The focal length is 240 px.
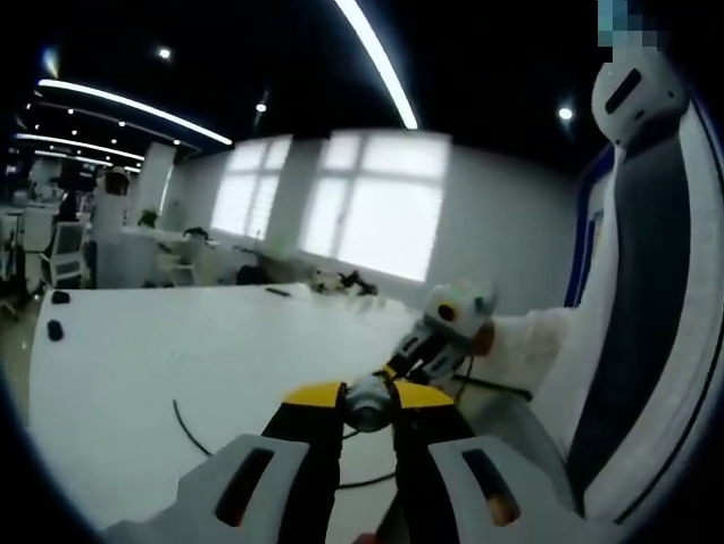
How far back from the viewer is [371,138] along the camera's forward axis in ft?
8.753

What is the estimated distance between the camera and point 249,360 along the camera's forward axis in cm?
60.2

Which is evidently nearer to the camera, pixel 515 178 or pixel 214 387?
pixel 214 387

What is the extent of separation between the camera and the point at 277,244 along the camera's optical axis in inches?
123.35

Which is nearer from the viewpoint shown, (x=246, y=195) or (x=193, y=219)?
(x=246, y=195)

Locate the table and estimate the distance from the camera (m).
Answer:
[171,339], 0.527 m

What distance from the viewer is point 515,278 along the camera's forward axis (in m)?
2.091

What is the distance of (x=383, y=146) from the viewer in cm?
261.2

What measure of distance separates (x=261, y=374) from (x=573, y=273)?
266.9cm

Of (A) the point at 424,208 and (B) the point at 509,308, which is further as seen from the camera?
(A) the point at 424,208

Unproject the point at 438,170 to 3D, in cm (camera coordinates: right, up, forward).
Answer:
(83.3, 112.2, 239.2)

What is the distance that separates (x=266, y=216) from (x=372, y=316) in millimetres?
2527

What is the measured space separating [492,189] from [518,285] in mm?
1029

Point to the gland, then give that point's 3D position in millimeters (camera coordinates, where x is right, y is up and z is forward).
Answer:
(369, 396), at (3, -53, 93)

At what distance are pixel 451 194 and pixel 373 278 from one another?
4.141ft

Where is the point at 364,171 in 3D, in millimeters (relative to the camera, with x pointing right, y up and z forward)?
(24, 1201, 2703)

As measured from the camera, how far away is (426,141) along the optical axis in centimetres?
241.9

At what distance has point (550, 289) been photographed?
192.7 centimetres

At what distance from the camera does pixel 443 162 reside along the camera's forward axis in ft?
7.751
